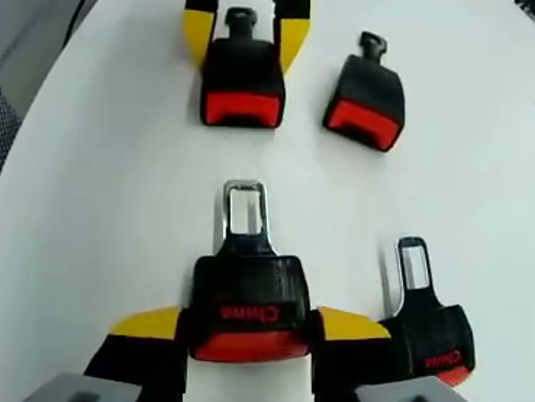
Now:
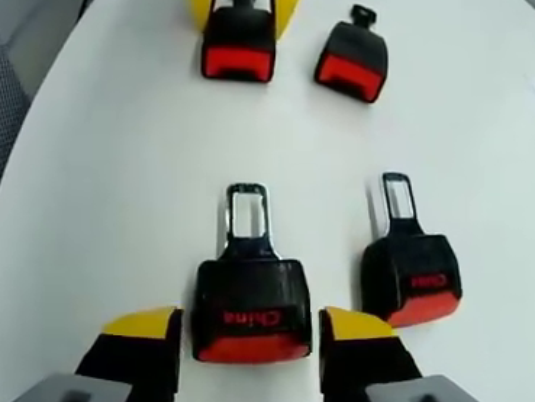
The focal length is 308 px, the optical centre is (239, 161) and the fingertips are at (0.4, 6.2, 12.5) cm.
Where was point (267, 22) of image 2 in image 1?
[270, 55]
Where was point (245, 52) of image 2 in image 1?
[251, 97]
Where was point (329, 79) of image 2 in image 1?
[341, 125]
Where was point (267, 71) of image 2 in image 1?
[275, 118]
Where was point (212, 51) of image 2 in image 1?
[213, 95]
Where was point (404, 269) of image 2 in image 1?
[418, 350]
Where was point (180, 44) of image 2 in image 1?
[175, 82]
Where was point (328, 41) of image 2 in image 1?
[339, 82]
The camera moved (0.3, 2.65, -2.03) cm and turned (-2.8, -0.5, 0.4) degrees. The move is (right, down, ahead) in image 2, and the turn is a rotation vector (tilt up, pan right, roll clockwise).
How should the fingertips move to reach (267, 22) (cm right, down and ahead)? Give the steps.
Match in image 1: (270, 55)
Lens distortion: too large to triangulate
Depth ≈ 21.4 cm
Right of the camera ≈ 2.1 cm
Down from the camera ≈ -10.5 cm
Offset = (right, down, depth) − fingertips = (2.1, -10.5, 21.4) − (0.4, 6.2, 12.5) = (1.7, -16.7, 8.9) cm
Is that point where the fingertips would close? no
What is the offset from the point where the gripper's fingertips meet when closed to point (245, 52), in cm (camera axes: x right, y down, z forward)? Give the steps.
Match in image 1: (251, 97)
Lens distortion: too large to triangulate
Depth ≈ 19.7 cm
Right of the camera ≈ 0.4 cm
Down from the camera ≈ -7.3 cm
Offset = (right, down, depth) − fingertips = (0.4, -7.3, 19.7) − (0.4, 6.2, 12.5) = (0.0, -13.5, 7.2) cm
Is that point where the fingertips would close? no
